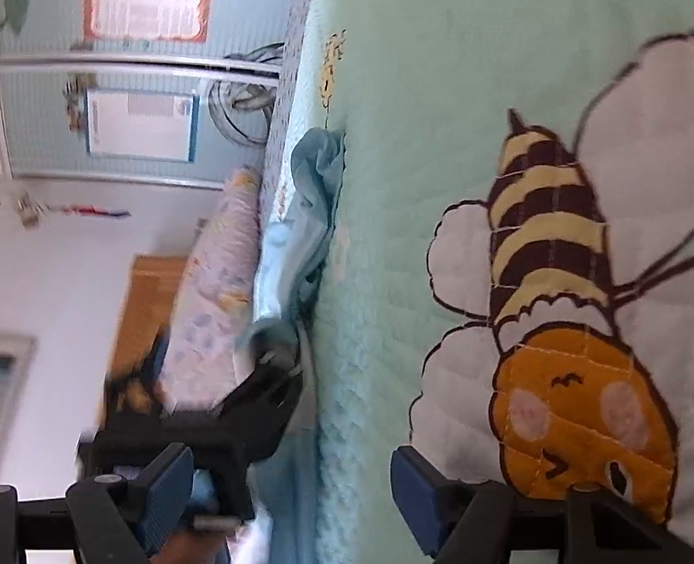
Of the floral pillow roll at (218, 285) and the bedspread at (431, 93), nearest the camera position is the bedspread.
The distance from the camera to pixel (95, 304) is 214.1 cm.
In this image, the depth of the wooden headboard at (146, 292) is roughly 205.9 cm.
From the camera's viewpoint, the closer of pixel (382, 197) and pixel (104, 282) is pixel (382, 197).
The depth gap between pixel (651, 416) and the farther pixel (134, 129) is 249.0 cm.
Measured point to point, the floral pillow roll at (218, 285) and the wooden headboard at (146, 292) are 77.9 cm apart.
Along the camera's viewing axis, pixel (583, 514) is 7.6 cm out.
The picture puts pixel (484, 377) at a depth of 14.3 cm.
